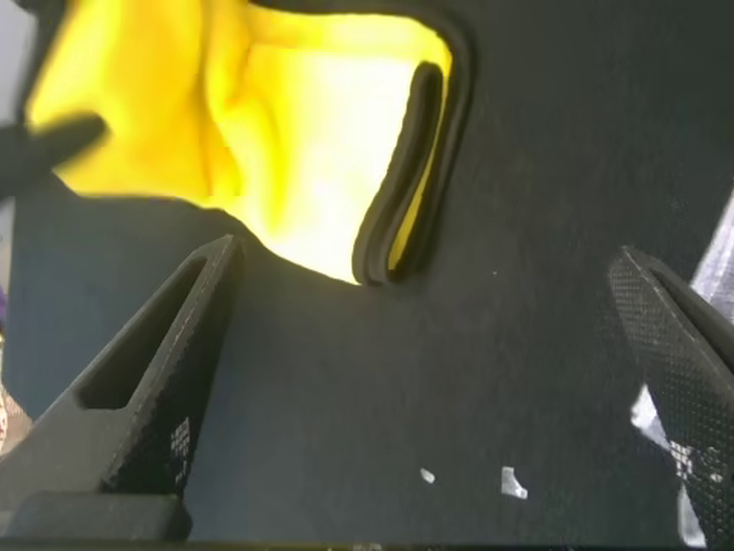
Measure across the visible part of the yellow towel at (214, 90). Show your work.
Actual span ≈ 19.1 cm
Endpoints: (55, 38), (447, 168)
Span in pixels = sqrt((447 - 55)^2 + (168 - 38)^2) = 413 px
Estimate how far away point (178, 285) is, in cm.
10.0
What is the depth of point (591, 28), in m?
0.22
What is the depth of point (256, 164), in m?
0.31
